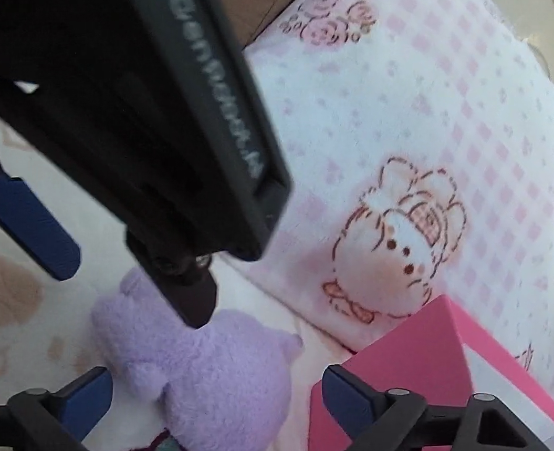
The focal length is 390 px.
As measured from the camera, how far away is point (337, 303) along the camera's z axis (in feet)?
0.923

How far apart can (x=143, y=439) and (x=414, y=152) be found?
260 mm

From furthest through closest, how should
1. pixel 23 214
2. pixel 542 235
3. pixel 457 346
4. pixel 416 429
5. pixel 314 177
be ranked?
pixel 542 235
pixel 314 177
pixel 457 346
pixel 23 214
pixel 416 429

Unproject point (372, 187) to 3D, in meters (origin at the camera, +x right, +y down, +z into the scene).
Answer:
(0.067, -0.028, 0.271)

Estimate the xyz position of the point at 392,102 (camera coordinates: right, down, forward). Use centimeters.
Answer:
(8.9, -9.4, 28.1)

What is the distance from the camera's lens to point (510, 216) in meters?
0.316

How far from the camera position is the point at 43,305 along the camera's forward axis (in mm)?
154

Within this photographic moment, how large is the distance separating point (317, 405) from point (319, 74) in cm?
22.5

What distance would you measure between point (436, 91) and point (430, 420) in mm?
275

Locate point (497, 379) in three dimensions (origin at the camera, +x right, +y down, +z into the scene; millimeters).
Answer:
(162, 100, 232)

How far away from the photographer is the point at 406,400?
0.293ft

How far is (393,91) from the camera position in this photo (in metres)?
0.281

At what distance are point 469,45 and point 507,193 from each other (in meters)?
0.136

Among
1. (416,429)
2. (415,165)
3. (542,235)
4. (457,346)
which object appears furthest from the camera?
(542,235)

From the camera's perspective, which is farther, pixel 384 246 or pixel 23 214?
pixel 384 246

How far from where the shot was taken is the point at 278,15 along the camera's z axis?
311 mm

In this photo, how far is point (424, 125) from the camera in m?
0.286

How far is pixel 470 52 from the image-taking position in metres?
0.299

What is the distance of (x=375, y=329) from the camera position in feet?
0.955

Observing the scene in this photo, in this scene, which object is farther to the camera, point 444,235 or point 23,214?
point 444,235

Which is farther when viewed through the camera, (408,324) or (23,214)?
(408,324)

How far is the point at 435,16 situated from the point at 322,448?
342 mm

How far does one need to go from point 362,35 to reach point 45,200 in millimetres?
253
